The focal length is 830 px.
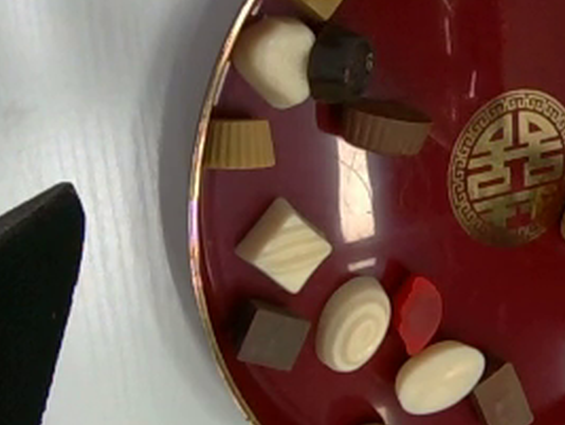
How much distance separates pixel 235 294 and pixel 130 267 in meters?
0.040

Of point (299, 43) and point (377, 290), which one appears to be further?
point (377, 290)

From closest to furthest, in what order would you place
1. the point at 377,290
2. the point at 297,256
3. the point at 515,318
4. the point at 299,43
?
the point at 299,43, the point at 297,256, the point at 377,290, the point at 515,318

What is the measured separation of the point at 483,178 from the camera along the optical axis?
13.76 inches

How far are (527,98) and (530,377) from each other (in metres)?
0.133

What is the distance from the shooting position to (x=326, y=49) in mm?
287

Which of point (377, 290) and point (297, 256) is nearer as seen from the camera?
point (297, 256)

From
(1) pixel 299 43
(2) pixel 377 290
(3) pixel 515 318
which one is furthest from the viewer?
(3) pixel 515 318

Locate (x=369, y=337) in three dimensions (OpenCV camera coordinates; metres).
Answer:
(0.035, 0.049, 0.337)

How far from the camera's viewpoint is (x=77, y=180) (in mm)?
293

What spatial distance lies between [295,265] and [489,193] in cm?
9.7

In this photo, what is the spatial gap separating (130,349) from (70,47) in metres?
0.113

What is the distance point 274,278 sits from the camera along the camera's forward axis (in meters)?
0.311

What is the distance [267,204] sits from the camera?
31.6 centimetres

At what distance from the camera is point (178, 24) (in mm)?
289

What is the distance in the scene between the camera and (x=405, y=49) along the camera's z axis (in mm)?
319

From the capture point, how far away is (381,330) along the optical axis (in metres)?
0.339

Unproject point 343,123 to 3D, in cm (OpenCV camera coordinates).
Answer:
(2.3, -3.3, 30.6)

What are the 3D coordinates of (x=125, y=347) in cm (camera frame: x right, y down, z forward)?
(-5.6, 4.8, 31.7)

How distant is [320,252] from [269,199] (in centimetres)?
2.7

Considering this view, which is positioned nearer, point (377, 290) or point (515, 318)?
point (377, 290)

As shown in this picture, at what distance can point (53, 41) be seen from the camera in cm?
27.6

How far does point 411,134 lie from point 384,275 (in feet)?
0.220
